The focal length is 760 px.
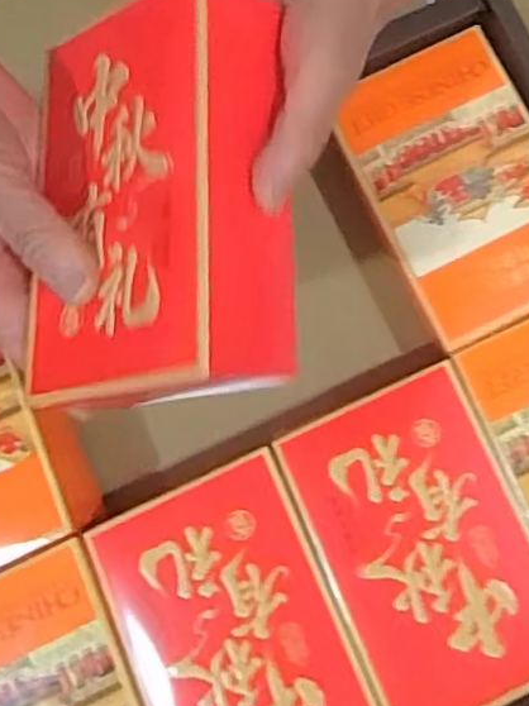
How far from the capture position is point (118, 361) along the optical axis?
10.82 inches

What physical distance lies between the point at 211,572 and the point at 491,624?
0.135 m

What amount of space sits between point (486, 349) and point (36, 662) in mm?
261

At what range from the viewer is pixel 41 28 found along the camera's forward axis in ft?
1.512

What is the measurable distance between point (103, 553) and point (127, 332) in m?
0.169

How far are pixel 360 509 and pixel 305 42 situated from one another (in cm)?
22.7

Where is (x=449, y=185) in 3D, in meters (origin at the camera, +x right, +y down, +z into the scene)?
(0.098, -0.089, 0.383)

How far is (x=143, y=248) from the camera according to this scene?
26.8 centimetres

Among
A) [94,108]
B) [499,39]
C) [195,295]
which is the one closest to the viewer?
[195,295]

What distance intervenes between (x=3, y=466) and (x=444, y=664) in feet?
0.770

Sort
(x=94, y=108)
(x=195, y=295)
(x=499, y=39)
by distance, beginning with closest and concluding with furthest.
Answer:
1. (x=195, y=295)
2. (x=94, y=108)
3. (x=499, y=39)

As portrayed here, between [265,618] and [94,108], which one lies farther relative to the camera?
[265,618]

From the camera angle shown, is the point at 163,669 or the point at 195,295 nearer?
the point at 195,295

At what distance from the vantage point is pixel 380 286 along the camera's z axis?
43.6 centimetres

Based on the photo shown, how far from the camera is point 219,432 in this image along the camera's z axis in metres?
0.444

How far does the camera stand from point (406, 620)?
1.257ft

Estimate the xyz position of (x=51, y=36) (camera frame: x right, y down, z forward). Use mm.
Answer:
(-132, -199, 463)

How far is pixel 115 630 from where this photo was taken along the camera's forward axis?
403 millimetres

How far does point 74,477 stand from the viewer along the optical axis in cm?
42.1

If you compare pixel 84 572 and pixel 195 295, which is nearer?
pixel 195 295

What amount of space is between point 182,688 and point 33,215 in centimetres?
23.8

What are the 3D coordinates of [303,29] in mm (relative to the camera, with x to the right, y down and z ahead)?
(14, -123, 271)

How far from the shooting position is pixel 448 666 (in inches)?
14.97
